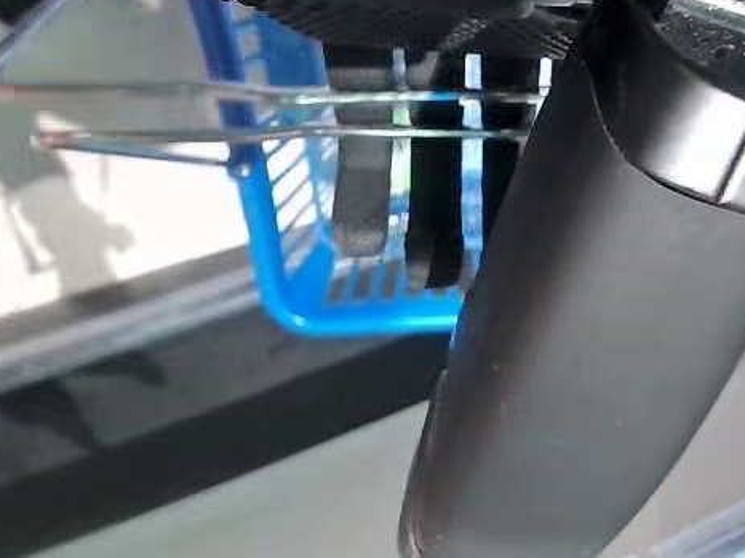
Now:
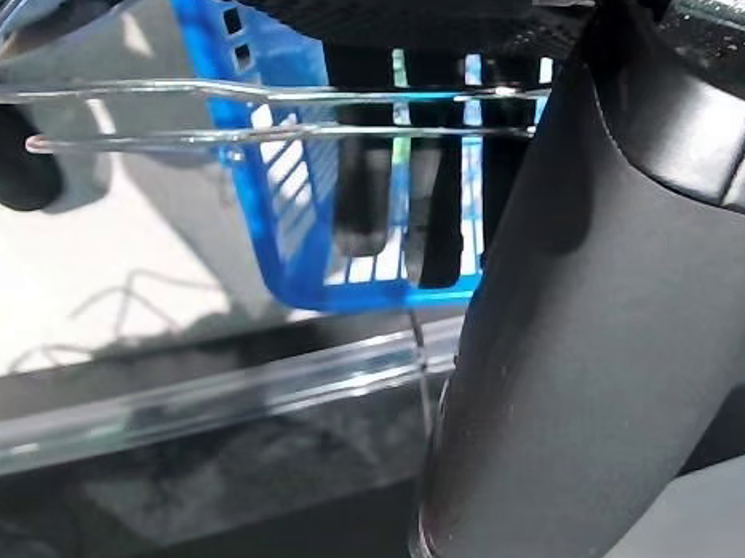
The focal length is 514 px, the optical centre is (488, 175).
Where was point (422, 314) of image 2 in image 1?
hidden
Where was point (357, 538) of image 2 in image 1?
[413, 353]
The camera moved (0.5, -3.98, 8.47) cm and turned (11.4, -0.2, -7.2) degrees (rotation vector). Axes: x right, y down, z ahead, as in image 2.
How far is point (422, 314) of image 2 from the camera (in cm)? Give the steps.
Match in image 1: hidden, so can't triangulate
Depth by eye ≈ 60.4 cm
